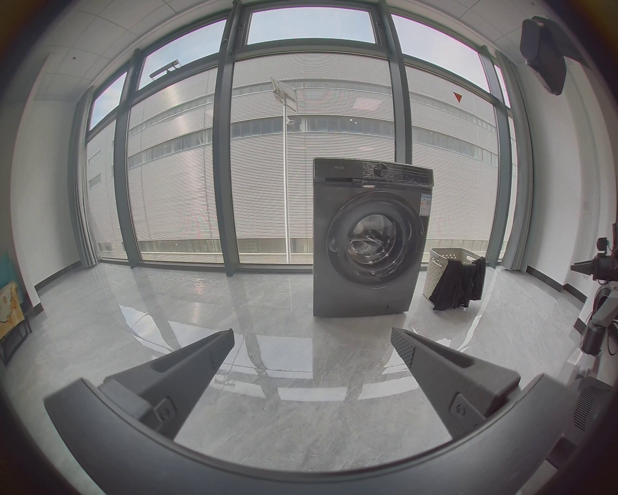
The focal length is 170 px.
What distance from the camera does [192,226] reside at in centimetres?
143.2

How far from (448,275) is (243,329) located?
1.21 m

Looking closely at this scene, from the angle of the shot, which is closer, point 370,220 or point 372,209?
point 372,209

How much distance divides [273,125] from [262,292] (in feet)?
4.32

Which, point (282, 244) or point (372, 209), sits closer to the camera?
point (372, 209)

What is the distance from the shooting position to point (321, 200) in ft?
2.31

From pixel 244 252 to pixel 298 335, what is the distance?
98.1cm

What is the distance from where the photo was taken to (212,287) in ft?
4.00

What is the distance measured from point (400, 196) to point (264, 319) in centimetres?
96.1

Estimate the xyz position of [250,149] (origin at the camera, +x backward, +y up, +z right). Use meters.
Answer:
(-1.220, 0.809, -0.477)

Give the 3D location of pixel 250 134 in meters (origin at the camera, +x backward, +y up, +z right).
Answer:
(-1.177, 0.933, -0.479)

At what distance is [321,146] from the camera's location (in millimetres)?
1207

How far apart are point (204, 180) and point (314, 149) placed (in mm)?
1011

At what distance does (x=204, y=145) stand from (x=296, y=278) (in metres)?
1.44

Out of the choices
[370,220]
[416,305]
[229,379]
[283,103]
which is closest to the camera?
[229,379]

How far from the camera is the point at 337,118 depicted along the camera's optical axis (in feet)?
3.69

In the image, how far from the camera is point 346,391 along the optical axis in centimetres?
50.6

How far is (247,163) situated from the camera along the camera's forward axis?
1.26m

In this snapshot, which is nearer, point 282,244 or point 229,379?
point 229,379

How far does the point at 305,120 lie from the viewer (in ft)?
3.73

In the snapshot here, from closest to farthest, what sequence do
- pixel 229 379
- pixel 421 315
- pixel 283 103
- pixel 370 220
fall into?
pixel 229 379
pixel 370 220
pixel 421 315
pixel 283 103

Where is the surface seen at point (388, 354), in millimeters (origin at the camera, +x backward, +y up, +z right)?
(-649, -499, 375)

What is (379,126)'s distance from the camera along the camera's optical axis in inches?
44.54
